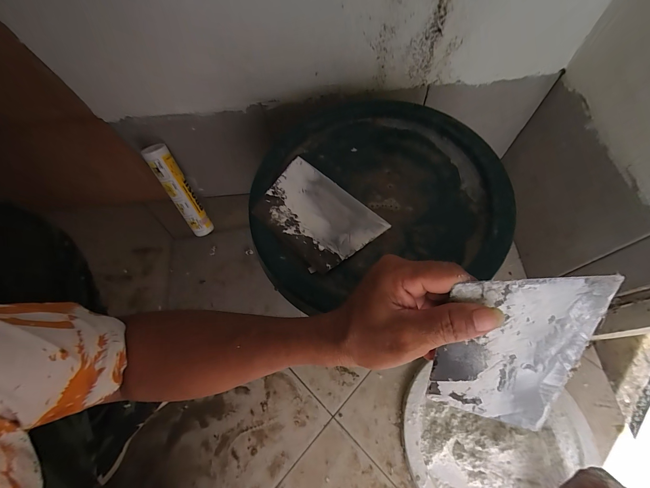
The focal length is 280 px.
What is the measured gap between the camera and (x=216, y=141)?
582 millimetres

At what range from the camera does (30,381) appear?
203mm

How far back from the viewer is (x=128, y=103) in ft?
1.625

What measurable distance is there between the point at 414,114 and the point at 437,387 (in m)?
0.323

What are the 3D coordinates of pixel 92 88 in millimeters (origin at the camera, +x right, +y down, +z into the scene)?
(-398, -265, 470)

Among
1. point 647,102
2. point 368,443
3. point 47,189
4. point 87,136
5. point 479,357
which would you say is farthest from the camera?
point 47,189

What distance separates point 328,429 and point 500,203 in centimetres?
48.4

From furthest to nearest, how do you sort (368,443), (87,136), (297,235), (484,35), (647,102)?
(87,136) → (368,443) → (484,35) → (647,102) → (297,235)

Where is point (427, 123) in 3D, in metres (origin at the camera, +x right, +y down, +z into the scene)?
(0.133, -0.156, 0.358)

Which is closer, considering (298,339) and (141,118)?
(298,339)

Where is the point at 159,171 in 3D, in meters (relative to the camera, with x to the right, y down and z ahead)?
(-0.343, -0.149, 0.570)

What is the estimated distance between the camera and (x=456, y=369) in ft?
0.709

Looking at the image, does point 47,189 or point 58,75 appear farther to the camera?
point 47,189

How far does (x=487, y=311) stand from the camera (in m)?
0.180

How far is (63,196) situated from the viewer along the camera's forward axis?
65.5 centimetres

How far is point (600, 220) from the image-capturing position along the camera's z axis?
1.379 ft

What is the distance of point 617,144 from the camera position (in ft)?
1.280

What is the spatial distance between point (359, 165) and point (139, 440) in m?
0.664

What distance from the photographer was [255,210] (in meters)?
0.320

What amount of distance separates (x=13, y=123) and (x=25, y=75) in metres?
0.126

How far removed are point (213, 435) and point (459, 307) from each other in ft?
1.846

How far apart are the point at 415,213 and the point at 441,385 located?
0.180 metres

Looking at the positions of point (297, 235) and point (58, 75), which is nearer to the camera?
point (297, 235)
